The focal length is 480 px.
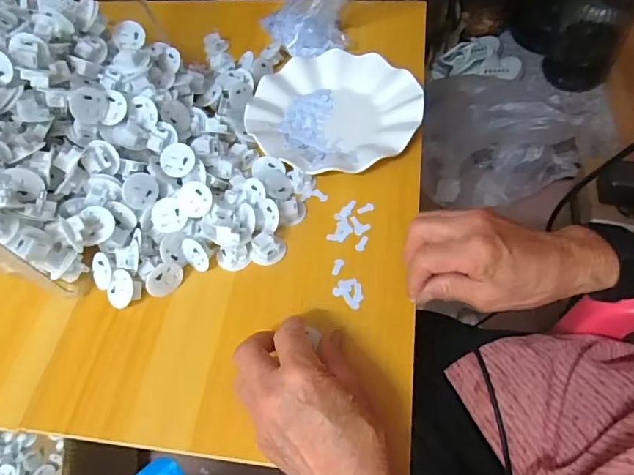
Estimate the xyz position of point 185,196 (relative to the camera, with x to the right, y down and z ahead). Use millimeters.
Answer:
(-120, -38, 439)

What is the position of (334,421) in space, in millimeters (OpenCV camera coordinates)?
(11, 111, 287)

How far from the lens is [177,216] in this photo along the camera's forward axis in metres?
0.444

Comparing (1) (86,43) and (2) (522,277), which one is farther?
(1) (86,43)

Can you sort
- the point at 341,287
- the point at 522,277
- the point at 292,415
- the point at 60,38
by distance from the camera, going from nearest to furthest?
the point at 292,415 < the point at 522,277 < the point at 341,287 < the point at 60,38

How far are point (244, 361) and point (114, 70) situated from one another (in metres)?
0.335

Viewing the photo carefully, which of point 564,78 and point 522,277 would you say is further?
point 564,78

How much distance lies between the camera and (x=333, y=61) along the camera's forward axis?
55.8 cm

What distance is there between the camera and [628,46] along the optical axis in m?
1.047

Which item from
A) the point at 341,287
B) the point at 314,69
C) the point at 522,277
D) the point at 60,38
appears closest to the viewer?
the point at 522,277

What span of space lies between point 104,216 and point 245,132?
0.163 meters

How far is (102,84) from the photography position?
48.2 centimetres

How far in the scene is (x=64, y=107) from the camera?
0.437m

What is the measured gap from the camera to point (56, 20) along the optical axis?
1.501 ft

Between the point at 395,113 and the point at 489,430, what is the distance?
1.090ft

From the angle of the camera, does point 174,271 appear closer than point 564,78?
Yes

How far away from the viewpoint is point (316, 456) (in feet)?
0.940

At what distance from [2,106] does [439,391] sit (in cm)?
47.6

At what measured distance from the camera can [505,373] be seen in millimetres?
466

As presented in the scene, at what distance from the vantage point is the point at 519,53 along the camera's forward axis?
1.275 meters

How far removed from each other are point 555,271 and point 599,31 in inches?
39.43

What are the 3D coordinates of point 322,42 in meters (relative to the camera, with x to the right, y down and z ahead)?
(0.007, -0.244, 0.588)

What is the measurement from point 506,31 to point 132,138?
1192 millimetres
